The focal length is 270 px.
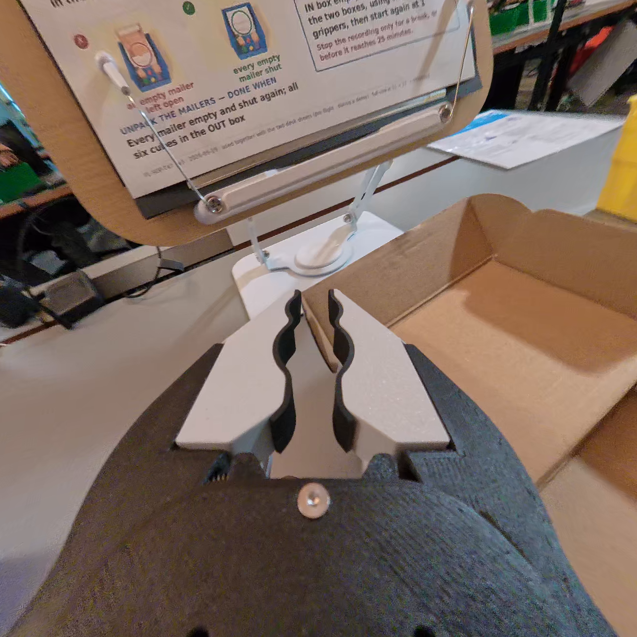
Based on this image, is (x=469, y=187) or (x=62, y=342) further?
(x=469, y=187)

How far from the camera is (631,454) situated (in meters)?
0.15

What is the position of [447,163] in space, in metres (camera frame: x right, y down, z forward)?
(0.234, -0.283, 0.487)

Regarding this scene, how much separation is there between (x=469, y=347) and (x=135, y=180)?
23.8 centimetres

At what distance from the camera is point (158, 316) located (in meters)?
0.35

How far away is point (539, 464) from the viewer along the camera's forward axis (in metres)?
0.13

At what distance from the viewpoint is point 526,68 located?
8.926 ft

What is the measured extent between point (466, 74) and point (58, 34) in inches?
10.90

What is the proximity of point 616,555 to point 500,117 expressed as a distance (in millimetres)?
767

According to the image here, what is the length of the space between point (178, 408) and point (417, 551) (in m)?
0.06

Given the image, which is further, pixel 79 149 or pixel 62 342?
pixel 62 342

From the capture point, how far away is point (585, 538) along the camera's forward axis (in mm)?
135

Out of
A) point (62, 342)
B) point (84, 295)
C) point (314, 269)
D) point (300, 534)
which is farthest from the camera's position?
point (84, 295)

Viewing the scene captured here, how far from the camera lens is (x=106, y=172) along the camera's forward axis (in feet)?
0.56

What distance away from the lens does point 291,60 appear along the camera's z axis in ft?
0.58

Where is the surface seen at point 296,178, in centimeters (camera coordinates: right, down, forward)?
(-1.6, -9.8, 18.8)

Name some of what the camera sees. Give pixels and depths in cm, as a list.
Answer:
- white stand [322,257]: 34.3 cm
- paper sheet [517,134]: 50.4 cm
- open brown cardboard mailer box [499,344]: 16.8 cm

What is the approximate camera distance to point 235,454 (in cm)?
6.3
